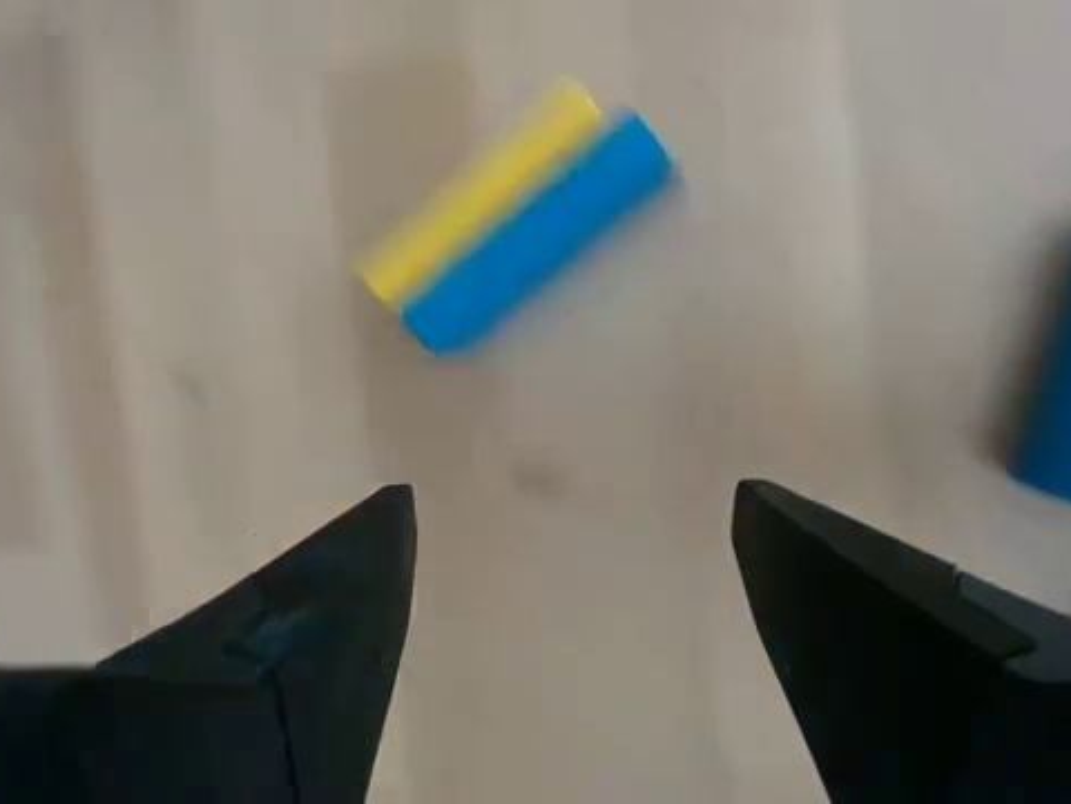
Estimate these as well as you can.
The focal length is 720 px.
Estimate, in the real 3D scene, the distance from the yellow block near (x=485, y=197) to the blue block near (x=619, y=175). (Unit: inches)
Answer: 1.3 inches.
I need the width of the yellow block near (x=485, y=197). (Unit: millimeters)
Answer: 15 millimeters.
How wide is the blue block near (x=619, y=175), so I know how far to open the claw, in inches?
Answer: 0.7 inches.
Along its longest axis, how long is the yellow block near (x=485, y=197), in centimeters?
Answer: 7.0 centimeters.
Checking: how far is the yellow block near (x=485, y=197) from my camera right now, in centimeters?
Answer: 17.8 centimeters.
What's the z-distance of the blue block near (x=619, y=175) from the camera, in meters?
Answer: 0.167 meters.
